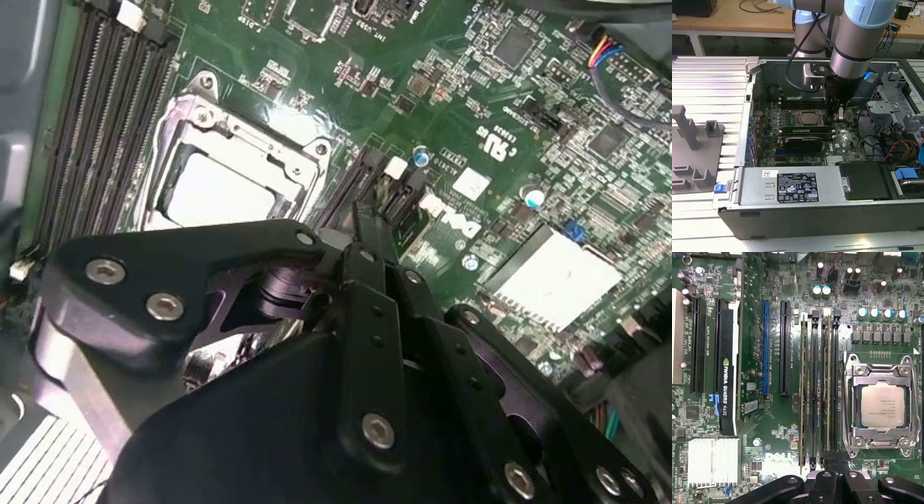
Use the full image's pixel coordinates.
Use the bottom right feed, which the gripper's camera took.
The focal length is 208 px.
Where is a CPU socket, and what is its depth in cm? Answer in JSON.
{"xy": [880, 404], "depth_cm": 20.2}
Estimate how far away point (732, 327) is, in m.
0.133
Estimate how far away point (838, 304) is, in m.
0.210
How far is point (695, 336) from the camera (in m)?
0.193
